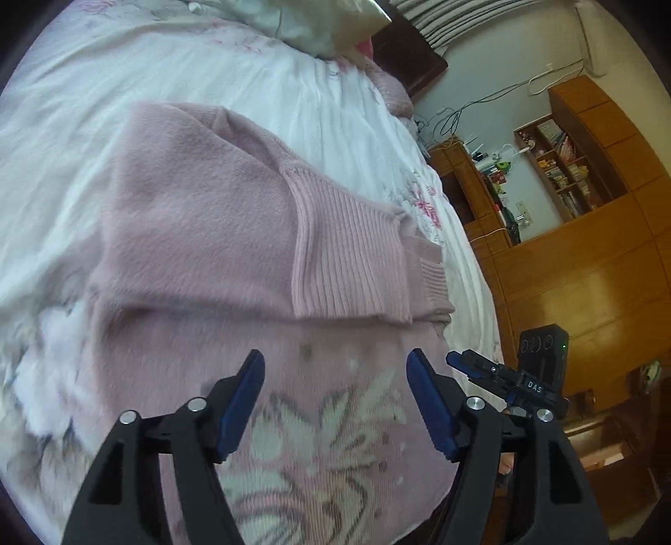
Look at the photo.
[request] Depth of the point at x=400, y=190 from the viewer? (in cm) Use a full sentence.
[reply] The z-distance from the camera to the point at x=400, y=190 is 47.4 cm.
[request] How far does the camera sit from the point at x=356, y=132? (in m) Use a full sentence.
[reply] The estimated depth of the point at x=356, y=132 from the camera is 0.416 m.
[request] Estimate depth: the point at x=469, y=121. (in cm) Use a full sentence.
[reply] The camera sees the point at x=469, y=121 at a depth of 181.3 cm.
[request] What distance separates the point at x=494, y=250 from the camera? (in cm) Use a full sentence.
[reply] Seen from the camera, the point at x=494, y=250 lies at a depth of 166.6 cm.
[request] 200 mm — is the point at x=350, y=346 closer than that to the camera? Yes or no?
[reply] No.
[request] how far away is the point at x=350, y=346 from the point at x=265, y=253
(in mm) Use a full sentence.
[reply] The actual distance between the point at x=265, y=253 and the point at x=350, y=346 is close to 116 mm.
